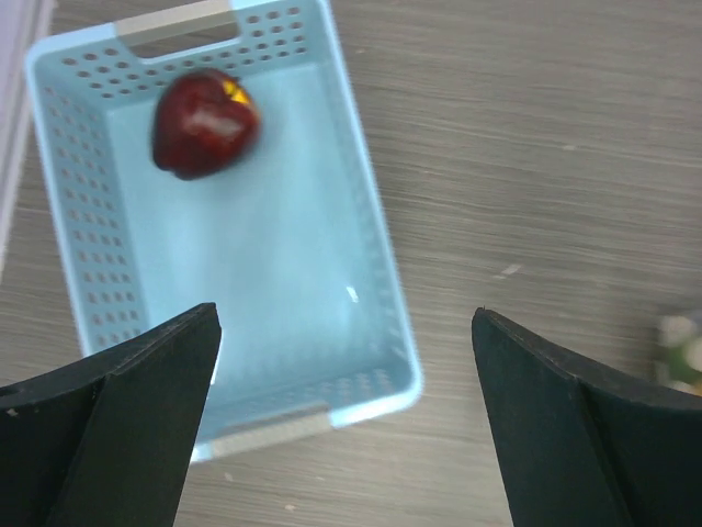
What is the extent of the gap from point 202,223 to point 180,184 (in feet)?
0.13

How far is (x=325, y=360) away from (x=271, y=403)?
0.06 meters

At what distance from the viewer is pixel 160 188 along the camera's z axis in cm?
36.5

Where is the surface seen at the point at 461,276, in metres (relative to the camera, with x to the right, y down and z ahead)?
(0.094, 0.009, 0.367)

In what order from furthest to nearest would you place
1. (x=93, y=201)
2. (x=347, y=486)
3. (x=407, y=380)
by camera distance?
(x=347, y=486) → (x=93, y=201) → (x=407, y=380)

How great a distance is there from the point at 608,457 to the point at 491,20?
16.04 inches

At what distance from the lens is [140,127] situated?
367 millimetres

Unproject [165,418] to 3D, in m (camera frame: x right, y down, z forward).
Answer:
(-0.046, 0.038, 0.105)

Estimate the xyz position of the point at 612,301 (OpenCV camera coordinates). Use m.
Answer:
(0.226, 0.031, 0.369)

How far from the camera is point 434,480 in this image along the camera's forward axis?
1.171 ft

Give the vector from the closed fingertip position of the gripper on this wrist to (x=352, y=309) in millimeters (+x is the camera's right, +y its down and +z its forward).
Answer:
(3, 20, 213)

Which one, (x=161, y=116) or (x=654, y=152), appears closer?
(x=161, y=116)

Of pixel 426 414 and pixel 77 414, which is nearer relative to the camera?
pixel 77 414

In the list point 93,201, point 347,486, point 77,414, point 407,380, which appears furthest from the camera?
point 347,486

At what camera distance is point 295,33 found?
1.074 feet

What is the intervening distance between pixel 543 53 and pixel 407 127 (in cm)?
14.1

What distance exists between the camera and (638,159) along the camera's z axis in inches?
14.82

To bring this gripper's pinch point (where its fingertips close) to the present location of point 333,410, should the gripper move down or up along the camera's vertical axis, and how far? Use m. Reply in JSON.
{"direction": "down", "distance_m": 0.077}

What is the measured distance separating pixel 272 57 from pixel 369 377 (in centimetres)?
26.8

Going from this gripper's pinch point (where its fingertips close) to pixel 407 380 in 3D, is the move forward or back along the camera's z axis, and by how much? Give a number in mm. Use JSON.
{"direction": "forward", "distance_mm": 137}

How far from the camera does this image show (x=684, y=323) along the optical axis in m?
0.35

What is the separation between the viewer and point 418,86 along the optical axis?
37.6 centimetres

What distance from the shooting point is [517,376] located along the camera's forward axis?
109 millimetres

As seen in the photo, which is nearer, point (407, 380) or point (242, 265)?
point (407, 380)

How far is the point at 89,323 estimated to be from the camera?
0.920 ft

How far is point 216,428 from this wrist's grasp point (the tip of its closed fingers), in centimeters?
19.9

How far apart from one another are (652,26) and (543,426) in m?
0.45
